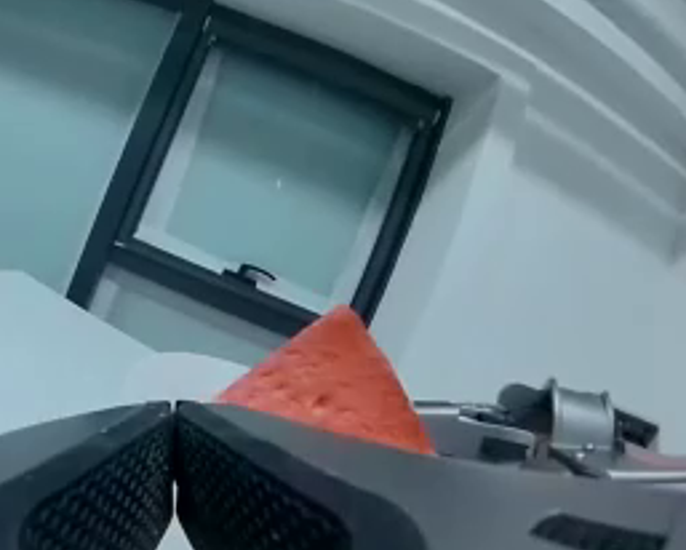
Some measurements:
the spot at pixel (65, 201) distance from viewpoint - 1074 mm
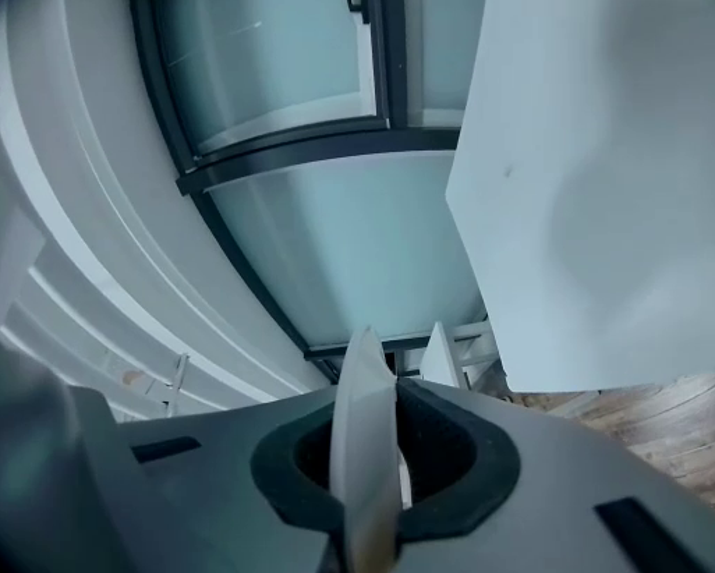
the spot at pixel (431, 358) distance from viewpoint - 1095 mm
